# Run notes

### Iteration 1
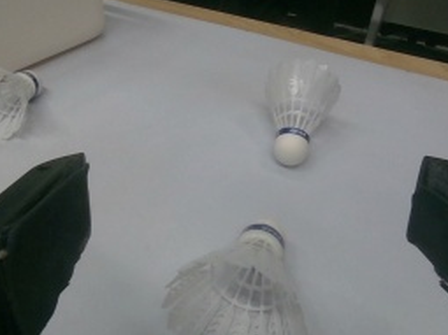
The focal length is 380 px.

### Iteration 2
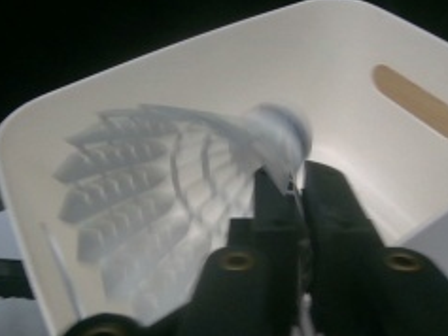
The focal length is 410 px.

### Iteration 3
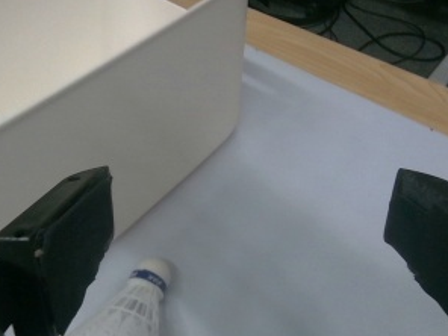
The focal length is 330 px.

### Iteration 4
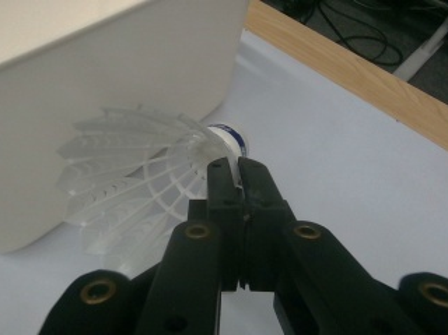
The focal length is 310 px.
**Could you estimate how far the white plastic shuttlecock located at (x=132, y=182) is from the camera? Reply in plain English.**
The distance from the camera to the white plastic shuttlecock located at (x=132, y=182) is 0.16 m.

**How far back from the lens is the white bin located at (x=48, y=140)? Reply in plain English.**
The z-distance from the camera to the white bin located at (x=48, y=140) is 0.14 m.

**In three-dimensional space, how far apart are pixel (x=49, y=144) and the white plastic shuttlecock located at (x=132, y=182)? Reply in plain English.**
Measured point to point, pixel (x=49, y=144) and the white plastic shuttlecock located at (x=132, y=182) are 0.05 m apart.

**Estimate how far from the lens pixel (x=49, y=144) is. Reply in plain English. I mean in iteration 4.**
Along the camera's viewing axis, pixel (x=49, y=144) is 0.15 m out.

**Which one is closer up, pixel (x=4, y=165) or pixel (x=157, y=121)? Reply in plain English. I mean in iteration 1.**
Between pixel (x=4, y=165) and pixel (x=157, y=121), the one that comes first in depth is pixel (x=4, y=165).

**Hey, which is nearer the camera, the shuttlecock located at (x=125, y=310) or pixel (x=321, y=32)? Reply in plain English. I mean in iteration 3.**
Out of the shuttlecock located at (x=125, y=310) and pixel (x=321, y=32), closest to the camera is the shuttlecock located at (x=125, y=310).

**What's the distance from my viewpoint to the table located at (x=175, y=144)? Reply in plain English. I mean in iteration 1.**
The distance between the camera and the table located at (x=175, y=144) comes out to 0.32 m.

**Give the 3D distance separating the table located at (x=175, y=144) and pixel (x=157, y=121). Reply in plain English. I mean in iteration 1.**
Going straight from the table located at (x=175, y=144) to pixel (x=157, y=121) covers 0.04 m.

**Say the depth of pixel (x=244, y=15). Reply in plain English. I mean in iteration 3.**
Looking through the camera, pixel (x=244, y=15) is about 0.20 m away.

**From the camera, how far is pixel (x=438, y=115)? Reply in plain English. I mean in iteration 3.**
Pixel (x=438, y=115) has a depth from the camera of 0.35 m.

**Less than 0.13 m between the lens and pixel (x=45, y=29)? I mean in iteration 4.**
Nope

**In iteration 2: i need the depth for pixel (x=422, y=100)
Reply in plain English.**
The distance between the lens and pixel (x=422, y=100) is 0.47 m.

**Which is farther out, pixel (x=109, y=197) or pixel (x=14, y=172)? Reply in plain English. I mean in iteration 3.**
Of pixel (x=109, y=197) and pixel (x=14, y=172), the one with the larger depth is pixel (x=14, y=172).

